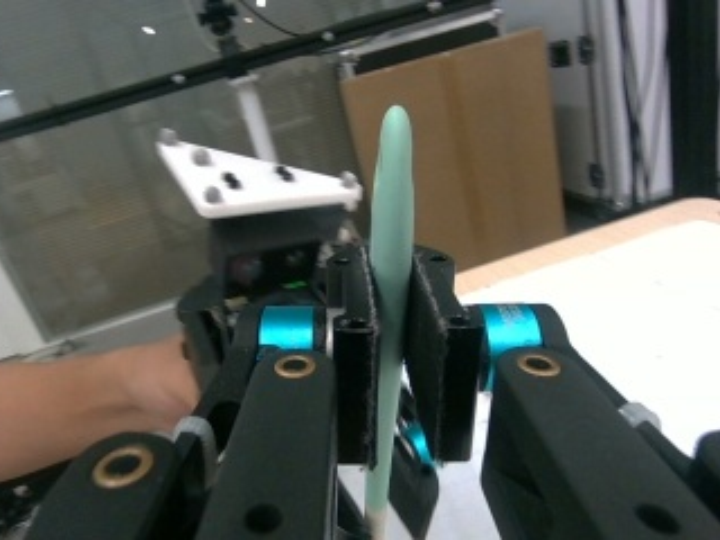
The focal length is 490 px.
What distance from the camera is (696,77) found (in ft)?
4.013

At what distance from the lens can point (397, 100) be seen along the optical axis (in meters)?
1.792

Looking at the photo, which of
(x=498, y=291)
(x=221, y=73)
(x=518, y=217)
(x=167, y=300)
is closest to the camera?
(x=498, y=291)

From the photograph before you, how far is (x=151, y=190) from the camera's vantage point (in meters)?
2.465

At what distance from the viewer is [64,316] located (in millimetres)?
2571

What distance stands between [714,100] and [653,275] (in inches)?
40.94

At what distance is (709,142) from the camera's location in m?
1.278

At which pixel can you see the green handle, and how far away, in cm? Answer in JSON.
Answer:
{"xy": [390, 178], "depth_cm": 9.3}

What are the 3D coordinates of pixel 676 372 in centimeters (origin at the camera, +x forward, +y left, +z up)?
(36.4, -22.9, -7.4)

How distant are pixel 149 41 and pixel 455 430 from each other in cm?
266.8

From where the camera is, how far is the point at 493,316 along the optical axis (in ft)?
0.280

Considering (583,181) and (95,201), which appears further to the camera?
(95,201)

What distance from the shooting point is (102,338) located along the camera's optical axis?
2.562 m

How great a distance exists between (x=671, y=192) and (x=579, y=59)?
868 mm

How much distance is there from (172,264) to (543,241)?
72.90 inches

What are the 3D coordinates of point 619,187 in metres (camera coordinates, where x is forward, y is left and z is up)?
(2.021, -1.046, 0.332)

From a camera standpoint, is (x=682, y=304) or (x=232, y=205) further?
(x=682, y=304)

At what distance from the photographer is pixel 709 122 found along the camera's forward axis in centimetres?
126.1
